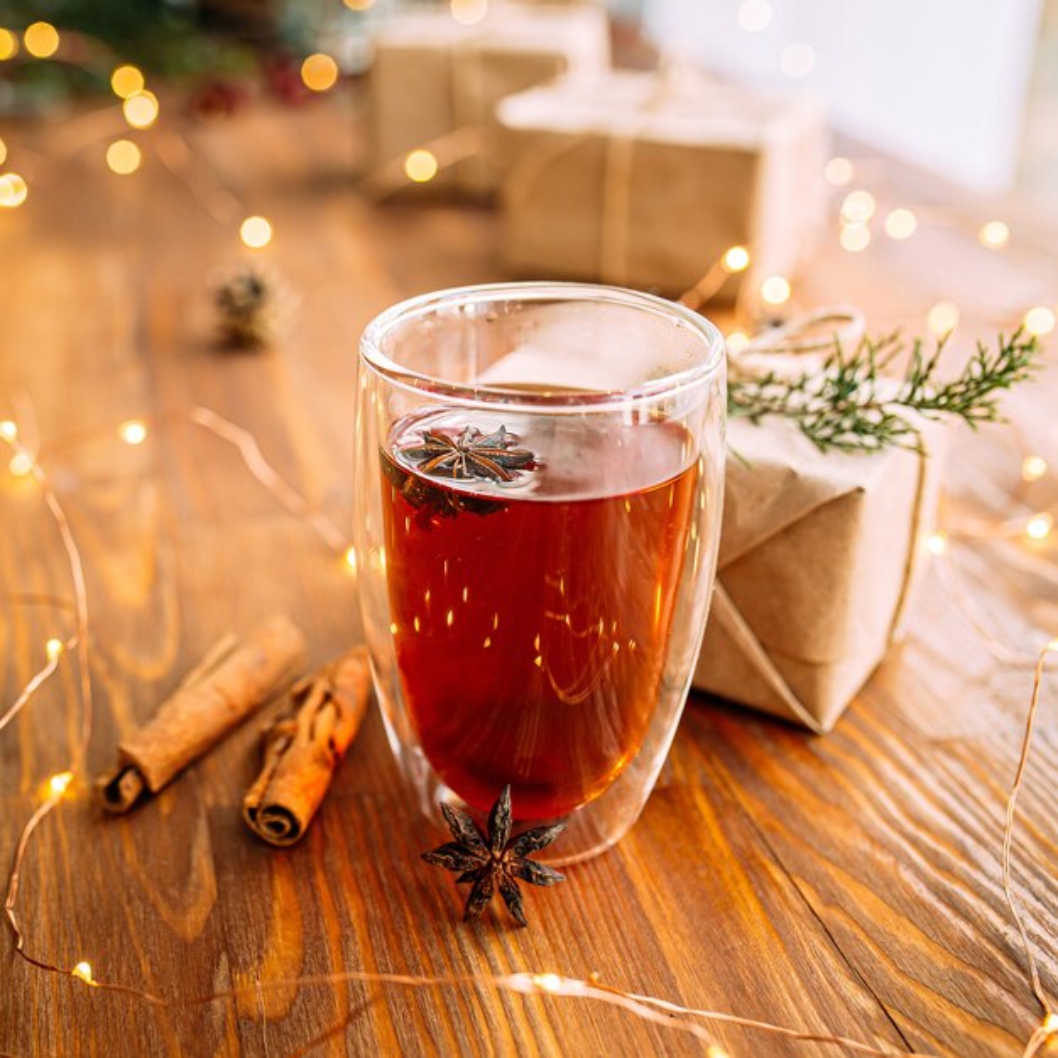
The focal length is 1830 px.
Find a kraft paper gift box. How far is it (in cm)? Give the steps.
Position in the image: (659, 179)
Opposite edges: (504, 179), (822, 179)
Span in pixels = 822 - 504 = 318 px
Real span ~ 13.3 cm
Distance = focal length * real span / span in pixels = 1830 * 13.3 / 318 = 76.5 cm
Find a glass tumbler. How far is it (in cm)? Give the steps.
Position in the image: (538, 541)
Opposite edges: (543, 288), (553, 861)
Span in pixels = sqrt((553 - 543)**2 + (861 - 288)**2) = 573 px
Real span ~ 12.3 cm
Distance = focal length * real span / span in pixels = 1830 * 12.3 / 573 = 39.3 cm
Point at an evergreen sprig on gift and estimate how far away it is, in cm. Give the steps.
Position in the image: (884, 399)
Opposite edges: (729, 413), (1036, 365)
Span in pixels = sqrt((1036 - 729)**2 + (413 - 365)**2) = 311 px
Real span ~ 7.6 cm
Distance = focal length * real span / span in pixels = 1830 * 7.6 / 311 = 44.7 cm
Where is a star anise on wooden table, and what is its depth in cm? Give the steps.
Position in the image: (494, 857)
Opposite edges: (445, 820), (563, 881)
Span in pixels = sqrt((563 - 445)**2 + (881 - 820)**2) = 133 px
Real span ~ 2.9 cm
Distance = focal length * real span / span in pixels = 1830 * 2.9 / 133 = 39.9 cm
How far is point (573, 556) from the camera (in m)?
0.378
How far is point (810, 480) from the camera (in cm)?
43.2
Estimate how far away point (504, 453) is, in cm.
37.1
